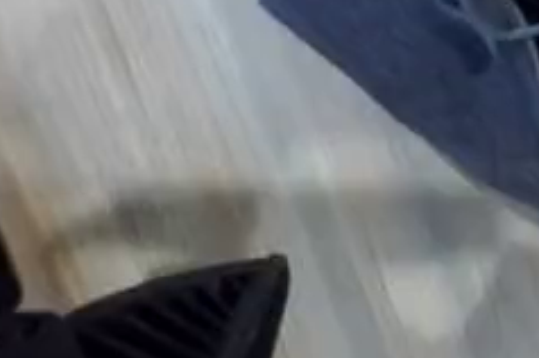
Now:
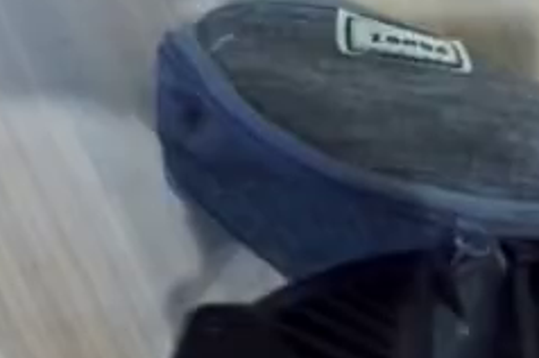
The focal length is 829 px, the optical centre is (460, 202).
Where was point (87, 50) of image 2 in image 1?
out of view
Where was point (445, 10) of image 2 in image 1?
out of view
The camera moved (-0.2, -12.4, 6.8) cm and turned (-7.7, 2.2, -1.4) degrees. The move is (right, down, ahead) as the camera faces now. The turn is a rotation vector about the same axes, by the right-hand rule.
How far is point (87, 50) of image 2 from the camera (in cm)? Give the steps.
Match in image 1: out of view, so can't triangulate
Depth ≈ 24.4 cm
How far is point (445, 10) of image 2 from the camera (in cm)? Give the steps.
Match in image 1: out of view, so can't triangulate
Depth ≈ 27.0 cm
